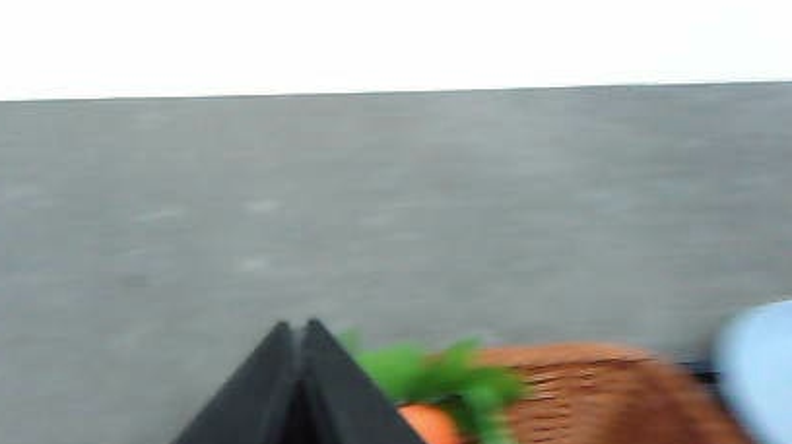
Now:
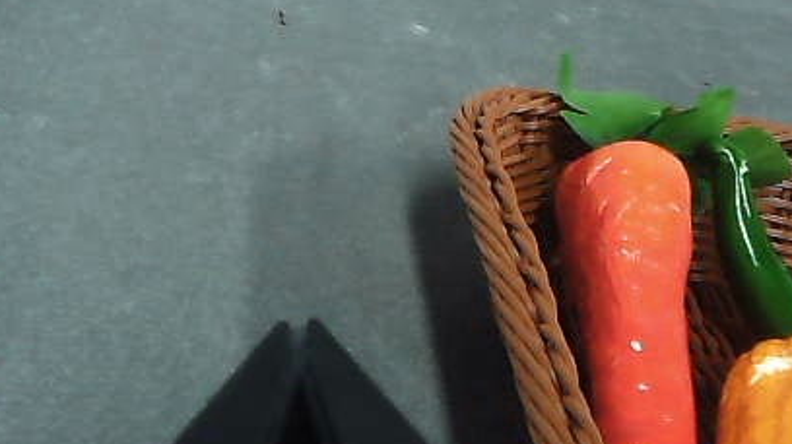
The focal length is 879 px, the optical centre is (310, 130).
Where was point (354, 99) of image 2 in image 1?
[204, 356]
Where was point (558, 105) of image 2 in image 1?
hidden
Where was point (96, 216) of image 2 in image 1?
out of view
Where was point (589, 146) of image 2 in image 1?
hidden
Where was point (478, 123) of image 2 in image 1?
hidden
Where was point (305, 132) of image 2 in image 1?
[166, 403]
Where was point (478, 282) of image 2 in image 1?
out of view
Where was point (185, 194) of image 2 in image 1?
out of view
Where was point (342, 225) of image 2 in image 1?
out of view
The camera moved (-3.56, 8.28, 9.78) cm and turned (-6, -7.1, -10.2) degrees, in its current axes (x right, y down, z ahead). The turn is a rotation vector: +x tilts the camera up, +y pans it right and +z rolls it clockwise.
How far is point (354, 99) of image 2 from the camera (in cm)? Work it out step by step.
In image 1: (204, 356)
Lens distortion: small
Corrected for the turn = (204, 356) rotated by (6, 7.1, 10.2) degrees = (285, 247)
Disparity in y = 247 − 99 = 148 px
Pixels from centre = 247 − 130 = 117 px
Depth = (focal length × move down − pixels from centre × move ahead) / disparity = (879 × 8.28 − 117 × 9.78) / 148 = (7278.12 − 1144.26) / 148 = 6133.86 / 148 = 41.4 cm
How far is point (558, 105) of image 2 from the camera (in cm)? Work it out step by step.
In image 1: hidden, so can't triangulate
Depth by eye ≈ 30.6 cm
